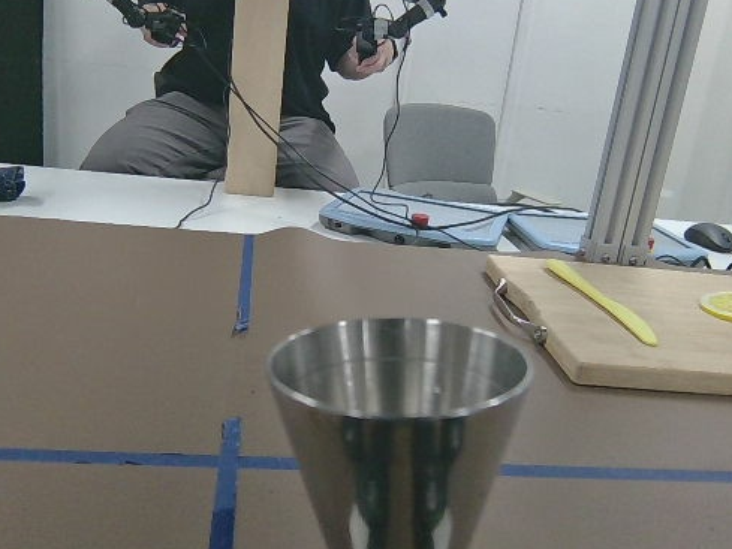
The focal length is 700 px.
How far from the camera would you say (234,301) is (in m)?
0.554

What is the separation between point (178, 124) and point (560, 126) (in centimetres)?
170.0

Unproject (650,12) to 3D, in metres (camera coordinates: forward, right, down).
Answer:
(0.680, 0.278, -0.257)

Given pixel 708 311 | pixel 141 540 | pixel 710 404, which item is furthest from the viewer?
pixel 708 311

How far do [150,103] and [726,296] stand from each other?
1295 millimetres

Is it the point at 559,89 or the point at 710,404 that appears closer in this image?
the point at 710,404

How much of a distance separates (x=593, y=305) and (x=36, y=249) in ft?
1.604

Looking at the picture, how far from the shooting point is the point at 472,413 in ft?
0.547

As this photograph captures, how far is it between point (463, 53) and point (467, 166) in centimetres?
53.6

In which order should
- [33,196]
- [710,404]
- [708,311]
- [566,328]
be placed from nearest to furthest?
[710,404] → [566,328] → [708,311] → [33,196]

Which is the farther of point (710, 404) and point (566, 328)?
point (566, 328)

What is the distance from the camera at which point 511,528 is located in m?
0.337

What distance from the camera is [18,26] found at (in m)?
2.193

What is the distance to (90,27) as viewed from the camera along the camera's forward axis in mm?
2302

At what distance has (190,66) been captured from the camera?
5.322ft

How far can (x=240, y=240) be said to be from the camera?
709mm

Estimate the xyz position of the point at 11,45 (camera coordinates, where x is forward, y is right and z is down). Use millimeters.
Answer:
(2207, -1158, -748)

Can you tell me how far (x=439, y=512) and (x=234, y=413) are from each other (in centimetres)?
24.6

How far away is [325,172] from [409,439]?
1.370 metres

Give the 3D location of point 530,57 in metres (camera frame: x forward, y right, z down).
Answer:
(2.612, 0.620, -0.818)

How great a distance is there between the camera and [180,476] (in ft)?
1.117

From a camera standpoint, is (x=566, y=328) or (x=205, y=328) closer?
(x=205, y=328)

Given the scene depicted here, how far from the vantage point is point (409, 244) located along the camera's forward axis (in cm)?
110.3
